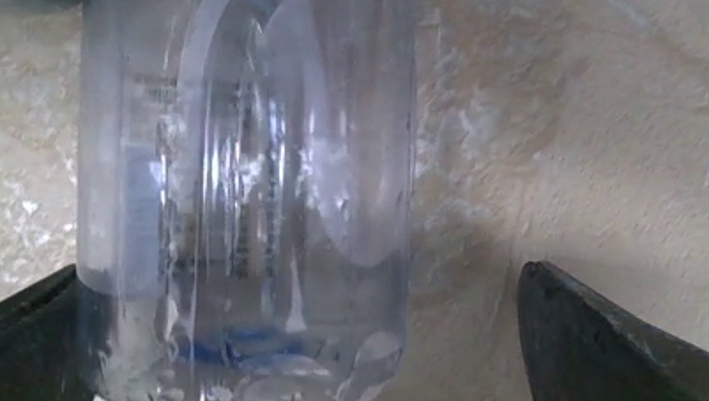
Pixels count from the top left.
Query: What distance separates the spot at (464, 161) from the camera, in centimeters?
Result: about 15.4cm
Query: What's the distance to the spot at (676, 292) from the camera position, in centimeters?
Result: about 15.1cm
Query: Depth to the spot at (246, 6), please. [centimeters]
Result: about 10.9cm
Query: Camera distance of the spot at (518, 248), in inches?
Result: about 6.1in
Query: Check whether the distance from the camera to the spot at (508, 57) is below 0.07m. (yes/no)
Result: no
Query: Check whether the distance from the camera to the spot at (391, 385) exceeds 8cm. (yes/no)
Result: yes
